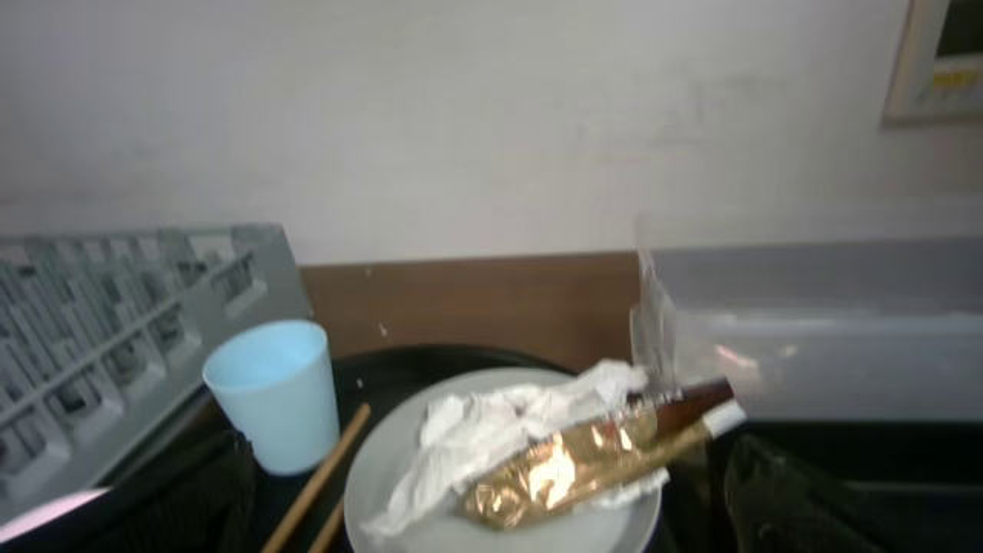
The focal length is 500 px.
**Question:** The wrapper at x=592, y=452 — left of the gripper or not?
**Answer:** nope

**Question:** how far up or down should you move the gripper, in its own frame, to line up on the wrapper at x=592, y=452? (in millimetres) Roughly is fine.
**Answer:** down 131

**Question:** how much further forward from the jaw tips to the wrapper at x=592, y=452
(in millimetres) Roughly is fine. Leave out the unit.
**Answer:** 137

